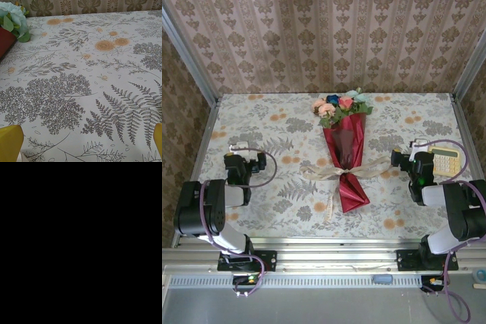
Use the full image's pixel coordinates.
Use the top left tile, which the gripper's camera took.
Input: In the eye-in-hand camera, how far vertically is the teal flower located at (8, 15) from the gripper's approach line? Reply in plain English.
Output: Approximately 81 millimeters up.
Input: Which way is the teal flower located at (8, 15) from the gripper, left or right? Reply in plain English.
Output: I'd say left.
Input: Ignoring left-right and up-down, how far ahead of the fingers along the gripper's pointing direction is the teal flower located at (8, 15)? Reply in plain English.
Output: 249 millimeters forward.
